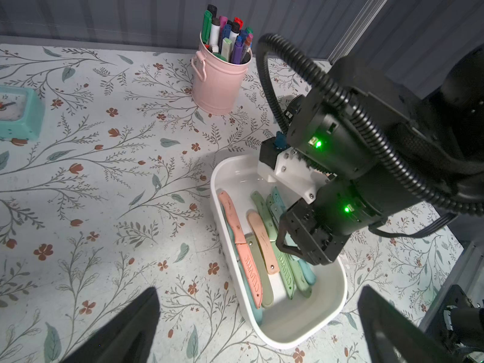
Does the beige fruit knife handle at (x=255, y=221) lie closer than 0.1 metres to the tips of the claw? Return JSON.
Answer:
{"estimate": false}
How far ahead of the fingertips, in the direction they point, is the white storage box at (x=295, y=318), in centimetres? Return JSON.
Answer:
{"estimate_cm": 11.3}
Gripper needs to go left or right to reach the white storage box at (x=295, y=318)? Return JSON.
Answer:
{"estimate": "right"}
